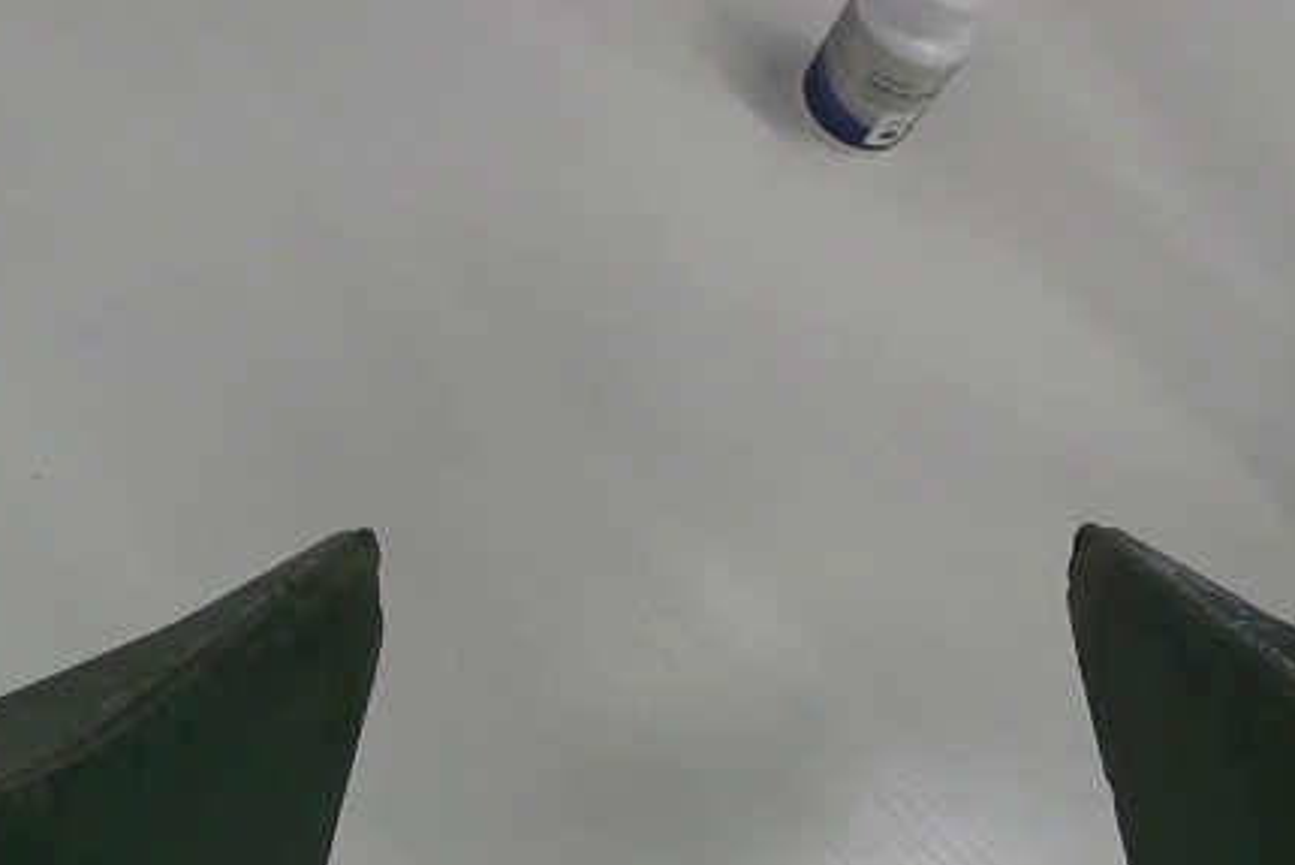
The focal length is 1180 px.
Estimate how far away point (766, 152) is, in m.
0.479
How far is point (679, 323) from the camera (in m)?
0.434
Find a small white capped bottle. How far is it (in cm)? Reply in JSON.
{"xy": [895, 40], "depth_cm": 43.7}
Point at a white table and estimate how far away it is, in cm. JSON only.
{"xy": [368, 137], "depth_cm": 42.1}
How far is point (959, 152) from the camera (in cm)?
51.5
